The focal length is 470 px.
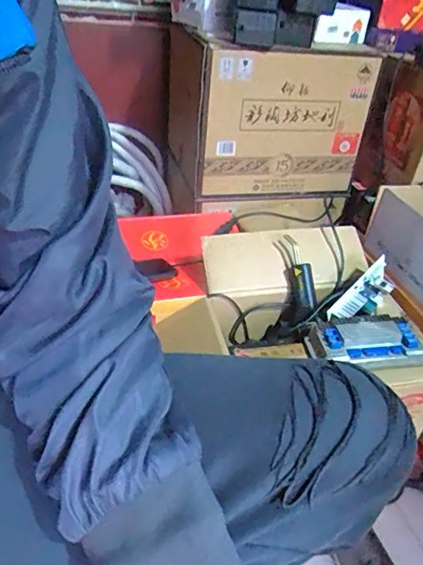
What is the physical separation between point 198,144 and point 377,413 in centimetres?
73.1

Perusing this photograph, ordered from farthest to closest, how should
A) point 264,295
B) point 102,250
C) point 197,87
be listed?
point 197,87, point 264,295, point 102,250

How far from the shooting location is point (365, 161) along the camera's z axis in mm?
1047

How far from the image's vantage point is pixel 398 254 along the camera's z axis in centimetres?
91.9

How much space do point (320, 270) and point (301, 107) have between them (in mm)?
334

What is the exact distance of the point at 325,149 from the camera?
1.00 meters

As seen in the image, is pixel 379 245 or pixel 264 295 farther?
pixel 379 245

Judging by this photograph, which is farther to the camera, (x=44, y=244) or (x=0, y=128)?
(x=44, y=244)

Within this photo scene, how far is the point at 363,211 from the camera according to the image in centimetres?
106.1

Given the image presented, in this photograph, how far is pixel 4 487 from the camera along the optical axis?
0.32 metres

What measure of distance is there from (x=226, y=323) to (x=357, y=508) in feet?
1.67

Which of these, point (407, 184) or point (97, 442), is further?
point (407, 184)

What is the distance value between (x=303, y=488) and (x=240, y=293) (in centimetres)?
49.6

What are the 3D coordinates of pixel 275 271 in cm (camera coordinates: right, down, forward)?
(11.2, -1.9, 82.4)

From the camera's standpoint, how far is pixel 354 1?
92.2cm

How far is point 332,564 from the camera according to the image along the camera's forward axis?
2.406ft

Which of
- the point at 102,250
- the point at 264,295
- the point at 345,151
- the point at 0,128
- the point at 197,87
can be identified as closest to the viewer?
the point at 0,128

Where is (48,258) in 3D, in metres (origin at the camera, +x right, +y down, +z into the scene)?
(-0.096, -0.014, 0.281)

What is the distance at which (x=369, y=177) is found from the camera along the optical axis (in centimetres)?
105.0

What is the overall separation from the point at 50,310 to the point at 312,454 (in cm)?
20.5

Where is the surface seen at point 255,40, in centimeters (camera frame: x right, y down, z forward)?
(7.6, -41.9, 81.8)

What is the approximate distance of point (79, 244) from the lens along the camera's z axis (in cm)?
29.8

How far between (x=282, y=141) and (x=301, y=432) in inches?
29.82
